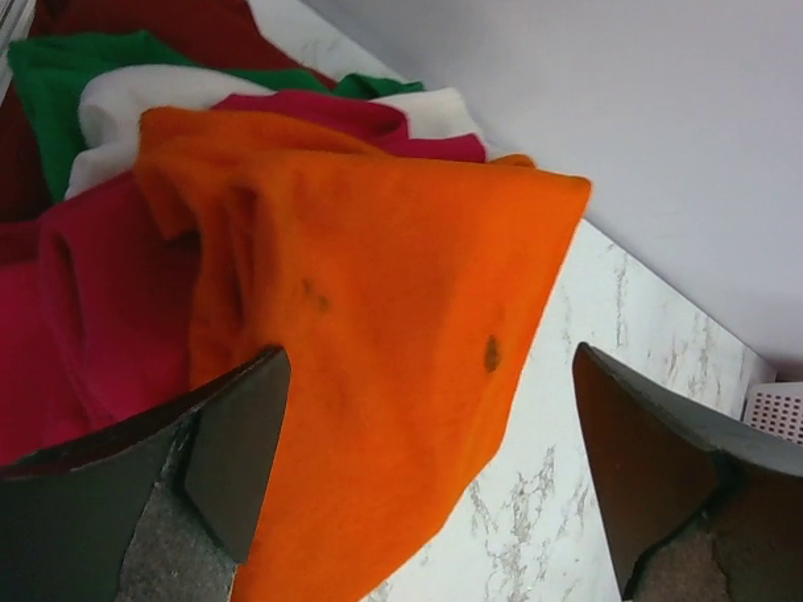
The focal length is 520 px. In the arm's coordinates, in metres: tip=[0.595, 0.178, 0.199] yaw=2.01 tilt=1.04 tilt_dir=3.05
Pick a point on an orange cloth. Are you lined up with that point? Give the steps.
Orange cloth: pixel (400, 275)
Where the gripper would land, going straight down: (355, 340)
Gap right in the picture ≈ 0.018 m
Gap up in the picture ≈ 0.021 m
Picture right, in the arm's axes = (cos(yaw), sin(yaw)) = (cos(2.01), sin(2.01)) = (-0.425, 0.905)
Picture up, in the arm's axes = (-sin(yaw), cos(yaw)) = (-0.905, -0.425)
Move = gap right * picture right + gap up * picture up = 0.018 * (-0.425, 0.905) + 0.021 * (-0.905, -0.425) = (-0.027, 0.007) m
Goal = tip + move = (0.595, 0.178) + (-0.027, 0.007) = (0.568, 0.185) m
Length of the move = sqrt((-0.027)^2 + 0.007^2) = 0.028 m
Lined up (within 0.02 m)? 0.028 >= 0.02, so no
